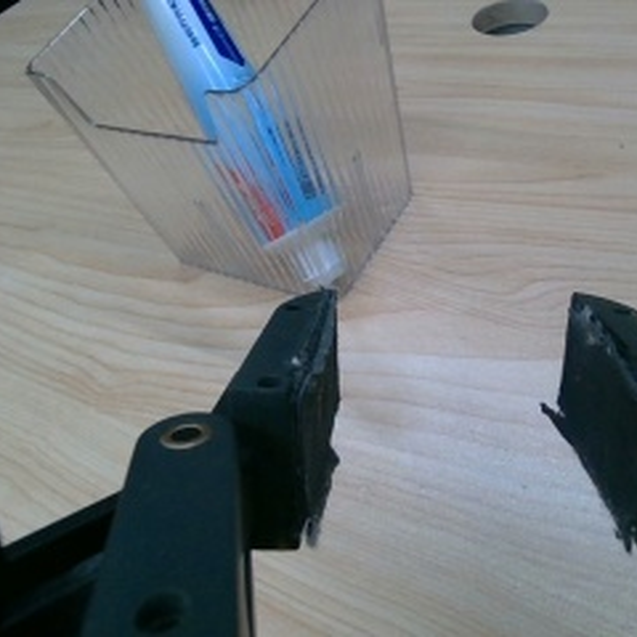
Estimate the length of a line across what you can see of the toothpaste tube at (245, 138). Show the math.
True span ≈ 2.7 cm
Opposite edges: (219, 150), (292, 117)
Apparent span = √((292 - 219)² + (150 - 117)²) = 80 px
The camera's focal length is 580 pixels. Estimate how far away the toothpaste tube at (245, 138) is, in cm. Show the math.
Depth = focal length · true span / apparent span = 580 · 2.7 / 80 = 19.6 cm
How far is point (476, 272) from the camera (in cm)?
24.7
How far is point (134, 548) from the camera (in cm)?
5.3
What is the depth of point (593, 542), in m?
0.173
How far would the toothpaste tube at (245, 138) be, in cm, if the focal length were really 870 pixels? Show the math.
Depth = focal length · true span / apparent span = 870 · 2.7 / 80 = 29.4 cm
